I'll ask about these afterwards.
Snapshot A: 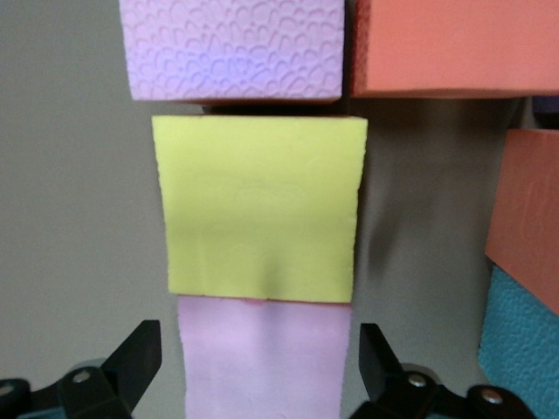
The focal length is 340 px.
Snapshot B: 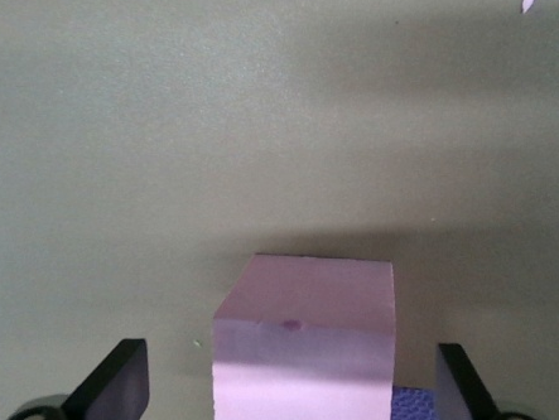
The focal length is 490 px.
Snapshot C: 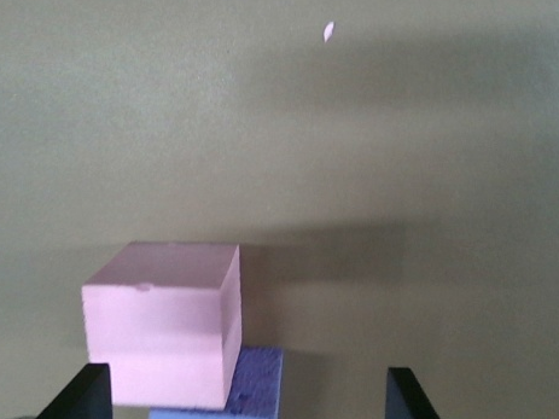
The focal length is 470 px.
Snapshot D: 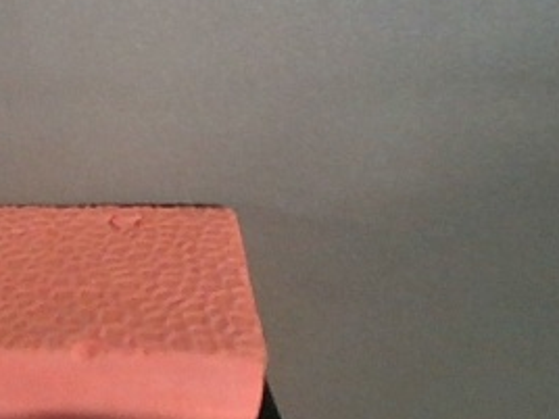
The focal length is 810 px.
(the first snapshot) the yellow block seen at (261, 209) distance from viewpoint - 10.4 centimetres
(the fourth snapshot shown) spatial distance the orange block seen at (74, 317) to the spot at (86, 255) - 2.3 centimetres
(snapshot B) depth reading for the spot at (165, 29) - 20.5 centimetres
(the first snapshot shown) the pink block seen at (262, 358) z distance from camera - 12.1 centimetres
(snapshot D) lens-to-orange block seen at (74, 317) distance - 12.5 centimetres
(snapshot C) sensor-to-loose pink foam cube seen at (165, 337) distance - 20.5 centimetres
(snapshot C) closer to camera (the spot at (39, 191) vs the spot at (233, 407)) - the spot at (233, 407)
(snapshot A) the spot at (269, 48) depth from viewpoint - 8.9 centimetres
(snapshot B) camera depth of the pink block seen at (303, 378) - 16.9 centimetres
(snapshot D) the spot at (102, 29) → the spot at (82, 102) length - 1.6 centimetres
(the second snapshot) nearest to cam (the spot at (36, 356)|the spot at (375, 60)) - the spot at (375, 60)
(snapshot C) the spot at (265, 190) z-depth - 24.7 centimetres
